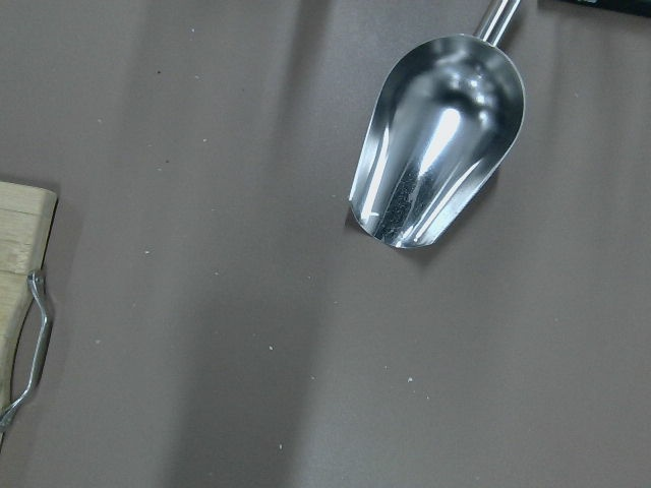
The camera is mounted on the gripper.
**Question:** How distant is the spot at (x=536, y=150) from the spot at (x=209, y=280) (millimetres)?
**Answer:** roughly 264 mm

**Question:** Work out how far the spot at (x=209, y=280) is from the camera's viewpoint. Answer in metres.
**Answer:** roughly 0.353 m

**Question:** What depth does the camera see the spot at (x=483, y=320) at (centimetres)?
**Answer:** roughly 34.0 cm

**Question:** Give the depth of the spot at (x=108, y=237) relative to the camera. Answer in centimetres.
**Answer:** roughly 36.0 cm

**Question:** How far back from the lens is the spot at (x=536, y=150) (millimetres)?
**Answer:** roughly 352 mm

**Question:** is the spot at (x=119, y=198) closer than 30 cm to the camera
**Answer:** nope

